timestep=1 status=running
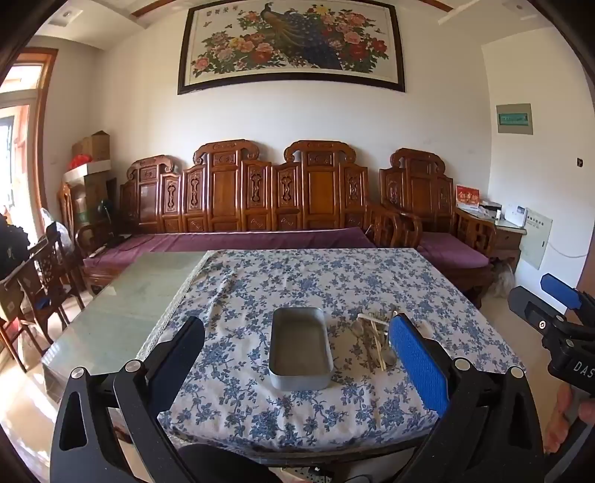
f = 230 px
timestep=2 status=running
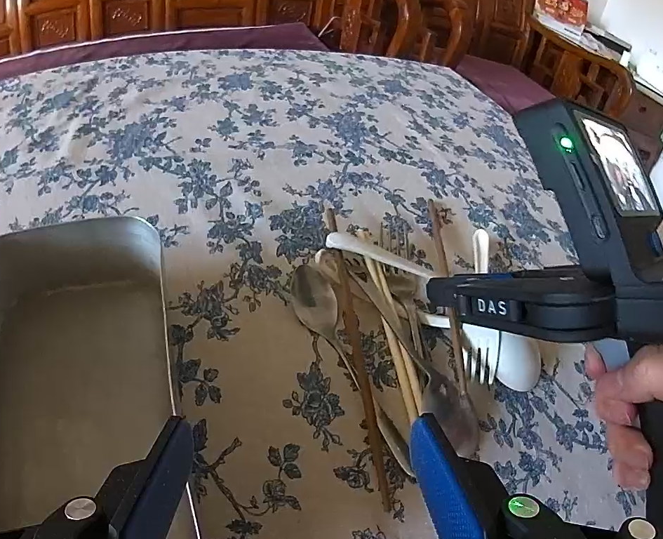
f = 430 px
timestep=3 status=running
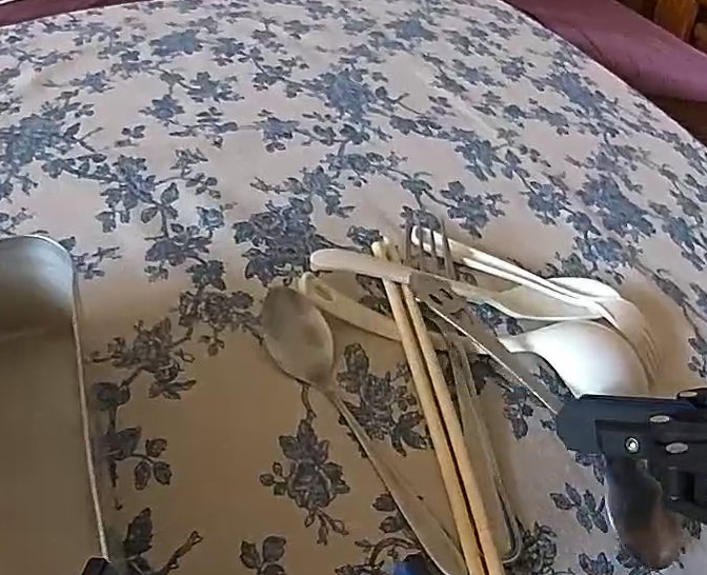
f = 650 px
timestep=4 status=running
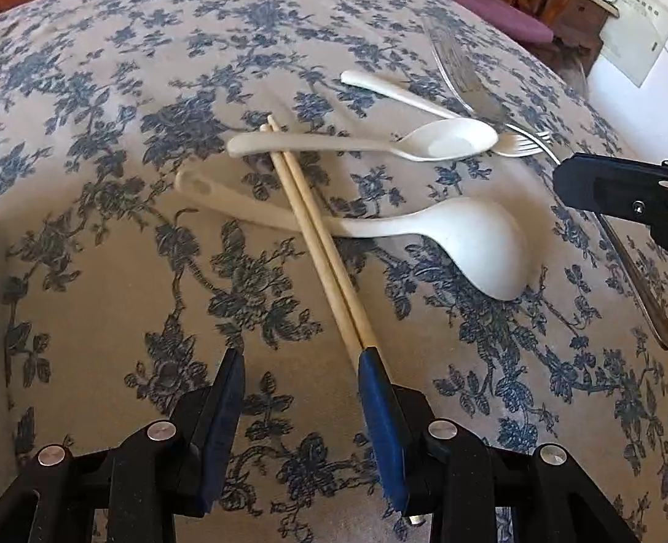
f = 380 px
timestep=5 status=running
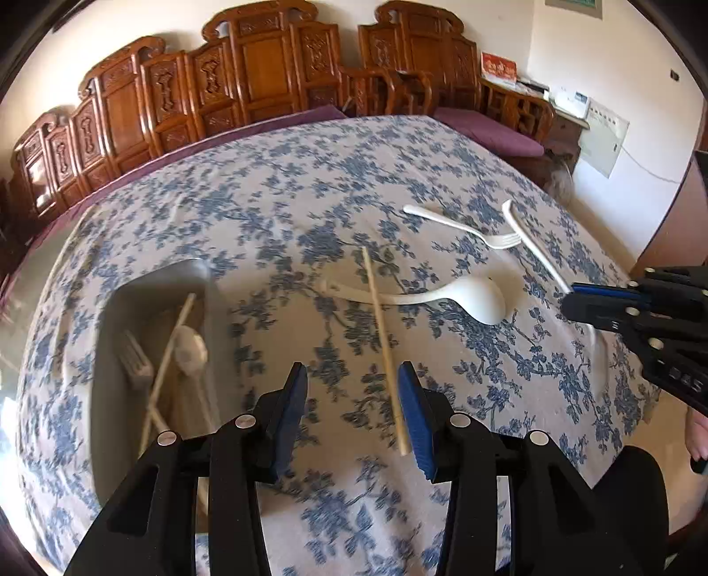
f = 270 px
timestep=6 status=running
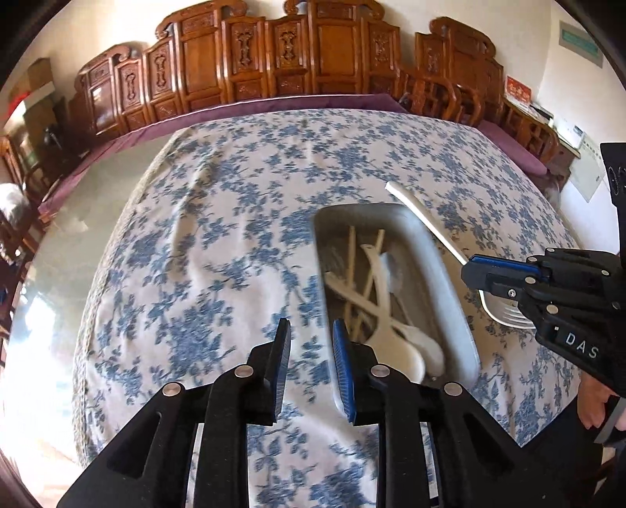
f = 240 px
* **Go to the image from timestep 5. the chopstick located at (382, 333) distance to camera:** 21.7cm
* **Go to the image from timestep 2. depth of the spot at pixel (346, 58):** 66.3cm
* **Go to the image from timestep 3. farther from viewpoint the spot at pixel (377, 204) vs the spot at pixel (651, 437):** the spot at pixel (377, 204)
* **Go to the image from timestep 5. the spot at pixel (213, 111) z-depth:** 86.8cm
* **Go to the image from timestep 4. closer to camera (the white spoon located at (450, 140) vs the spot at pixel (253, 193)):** the spot at pixel (253, 193)
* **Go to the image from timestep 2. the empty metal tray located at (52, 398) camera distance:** 19.1cm
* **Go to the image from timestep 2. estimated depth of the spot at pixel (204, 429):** 20.2cm
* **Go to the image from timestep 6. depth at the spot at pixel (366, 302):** 21.8cm
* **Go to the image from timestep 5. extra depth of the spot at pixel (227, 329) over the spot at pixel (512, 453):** 15.2cm
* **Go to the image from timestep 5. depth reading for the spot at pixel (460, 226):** 29.6cm
